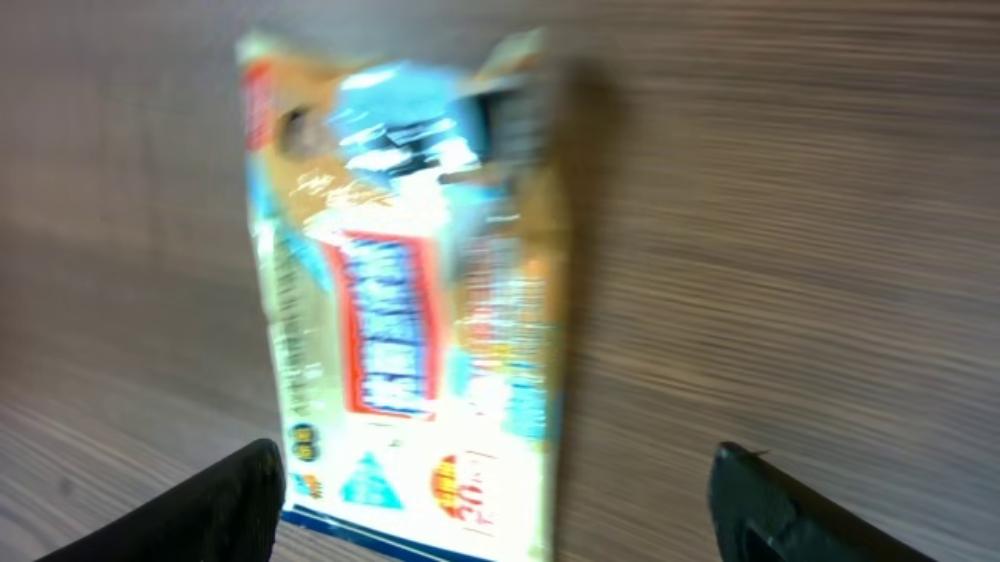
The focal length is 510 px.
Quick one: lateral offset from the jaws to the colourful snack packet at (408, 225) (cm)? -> Maybe 3.1 centimetres to the left.
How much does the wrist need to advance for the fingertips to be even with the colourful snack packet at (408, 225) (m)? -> About 0.098 metres along the axis.
